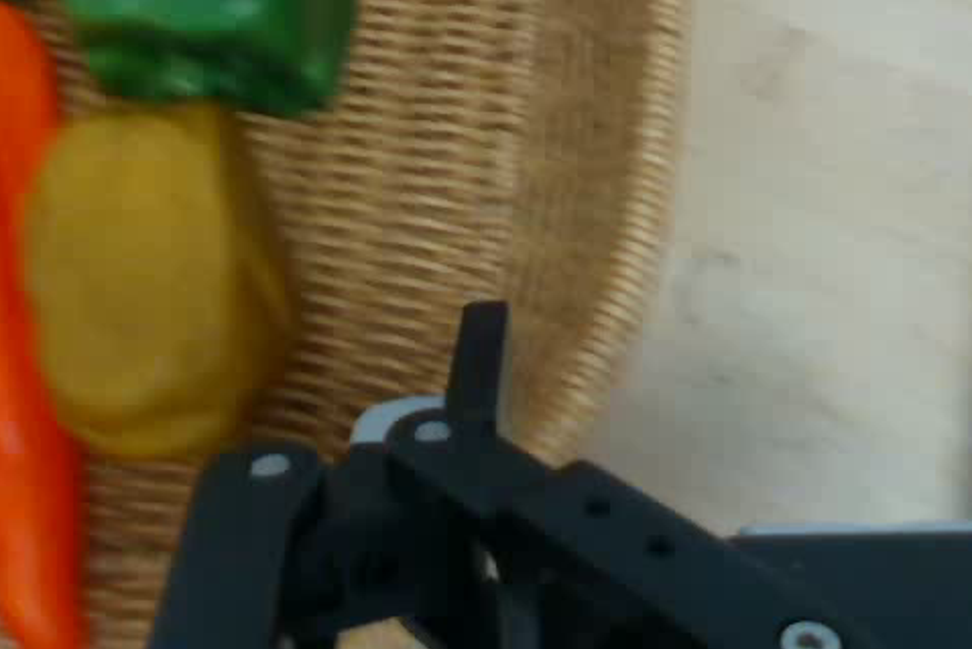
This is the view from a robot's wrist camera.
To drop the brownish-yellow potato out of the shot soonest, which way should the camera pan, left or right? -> right
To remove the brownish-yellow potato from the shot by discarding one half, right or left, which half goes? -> left
